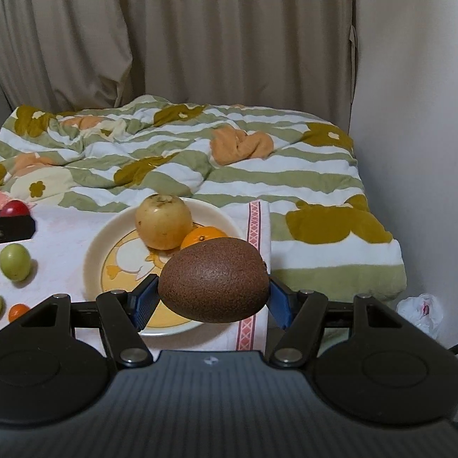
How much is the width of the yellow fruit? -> ~7.1 centimeters
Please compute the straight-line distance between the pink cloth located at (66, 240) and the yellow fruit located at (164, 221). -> ~18.5 centimeters
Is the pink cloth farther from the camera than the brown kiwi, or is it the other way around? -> The pink cloth
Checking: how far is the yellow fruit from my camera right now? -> ~30.4 centimeters
